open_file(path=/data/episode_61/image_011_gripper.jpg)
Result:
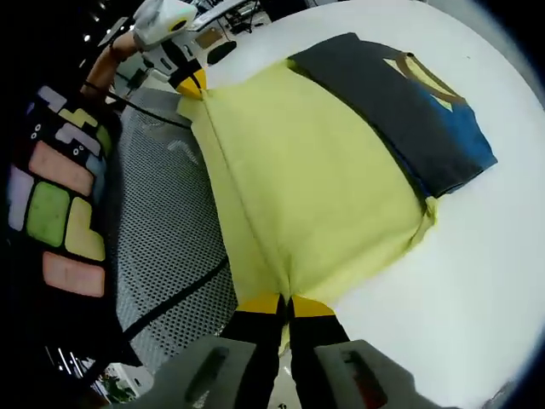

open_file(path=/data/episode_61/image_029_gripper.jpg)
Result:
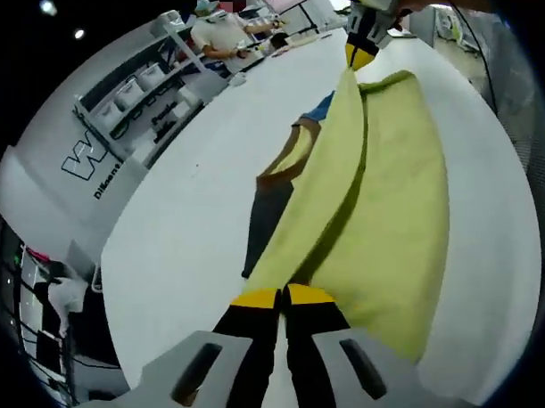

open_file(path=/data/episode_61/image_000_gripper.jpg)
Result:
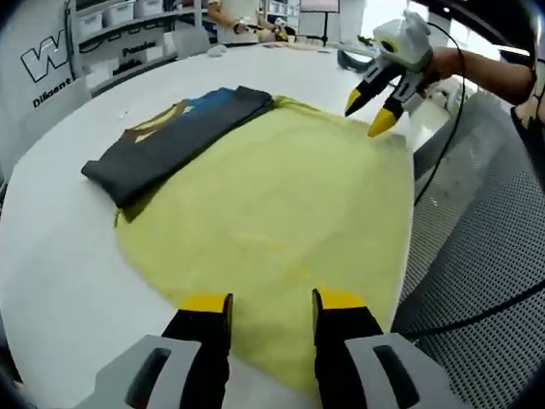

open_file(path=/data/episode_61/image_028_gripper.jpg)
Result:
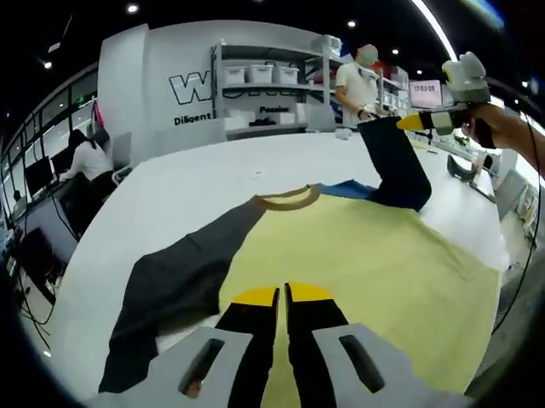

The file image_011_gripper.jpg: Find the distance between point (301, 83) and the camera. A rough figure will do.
About 0.22m.
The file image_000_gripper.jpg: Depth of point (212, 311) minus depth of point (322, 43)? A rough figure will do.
Depth difference is -1.57m.
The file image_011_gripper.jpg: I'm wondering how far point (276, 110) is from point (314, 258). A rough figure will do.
0.18m or so.
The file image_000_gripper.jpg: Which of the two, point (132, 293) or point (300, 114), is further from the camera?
Point (300, 114) is farther.
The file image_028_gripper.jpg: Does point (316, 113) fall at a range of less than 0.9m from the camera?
no
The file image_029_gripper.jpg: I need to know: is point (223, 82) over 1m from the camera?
yes
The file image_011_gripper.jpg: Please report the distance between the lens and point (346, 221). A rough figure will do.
Estimated at 0.14m.
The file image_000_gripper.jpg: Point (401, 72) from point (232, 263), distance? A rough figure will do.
It comes to 0.35m.
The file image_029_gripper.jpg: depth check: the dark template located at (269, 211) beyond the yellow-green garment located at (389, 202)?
yes
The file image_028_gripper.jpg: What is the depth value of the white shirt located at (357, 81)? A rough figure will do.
About 1.17m from the camera.
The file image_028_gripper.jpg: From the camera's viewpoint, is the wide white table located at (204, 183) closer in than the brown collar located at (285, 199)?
no
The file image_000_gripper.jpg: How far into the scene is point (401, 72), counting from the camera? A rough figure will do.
Somewhere near 0.22m.
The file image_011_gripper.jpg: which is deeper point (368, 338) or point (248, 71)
It's point (248, 71).
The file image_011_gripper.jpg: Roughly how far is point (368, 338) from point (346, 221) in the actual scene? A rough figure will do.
About 0.14m, straight-line.
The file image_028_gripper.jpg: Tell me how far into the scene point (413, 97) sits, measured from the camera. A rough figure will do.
Depth: 1.52m.
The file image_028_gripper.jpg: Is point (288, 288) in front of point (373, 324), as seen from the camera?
yes
